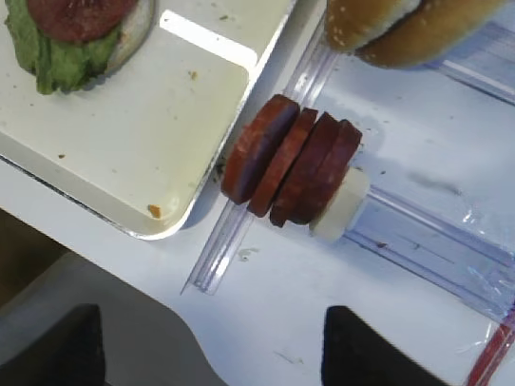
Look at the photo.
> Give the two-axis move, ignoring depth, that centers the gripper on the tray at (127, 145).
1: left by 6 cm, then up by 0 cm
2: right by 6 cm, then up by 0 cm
1: left by 6 cm, then up by 0 cm
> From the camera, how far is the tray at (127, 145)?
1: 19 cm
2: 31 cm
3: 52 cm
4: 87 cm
2: 31 cm
